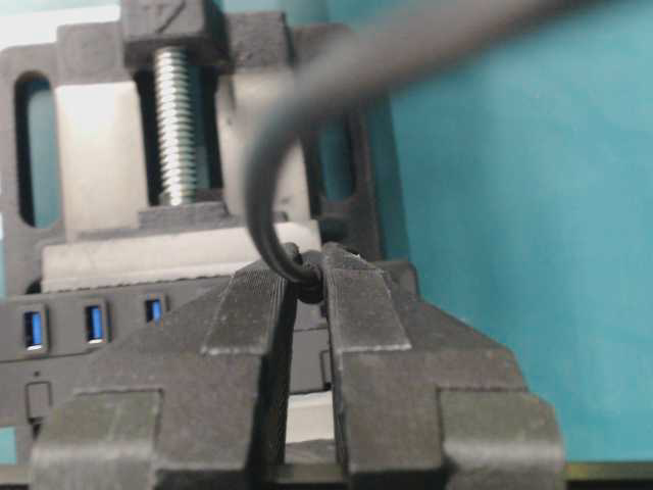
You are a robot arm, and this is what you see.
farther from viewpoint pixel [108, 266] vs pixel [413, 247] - pixel [413, 247]
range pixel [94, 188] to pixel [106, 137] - 21 mm
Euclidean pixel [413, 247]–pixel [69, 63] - 166 mm
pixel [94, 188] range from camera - 264 mm
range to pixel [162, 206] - 248 mm
